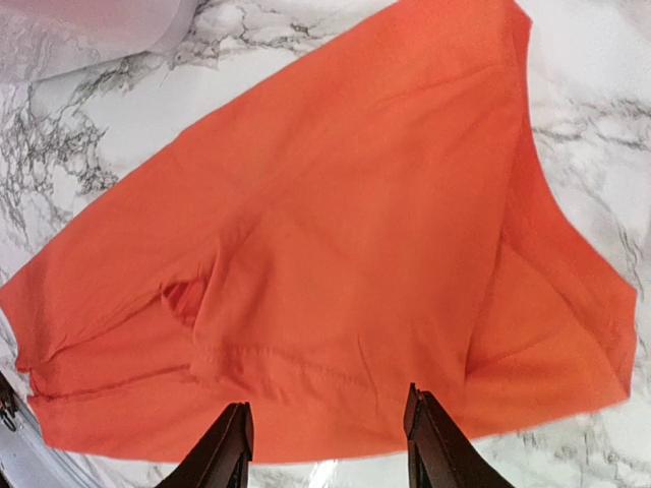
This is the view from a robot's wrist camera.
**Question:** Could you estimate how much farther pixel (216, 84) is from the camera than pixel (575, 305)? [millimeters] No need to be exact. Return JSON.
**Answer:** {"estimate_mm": 65}

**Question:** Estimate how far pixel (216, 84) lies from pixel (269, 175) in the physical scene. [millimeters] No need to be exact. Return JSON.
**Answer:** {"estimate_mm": 76}

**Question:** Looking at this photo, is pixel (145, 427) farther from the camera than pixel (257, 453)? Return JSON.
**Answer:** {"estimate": true}

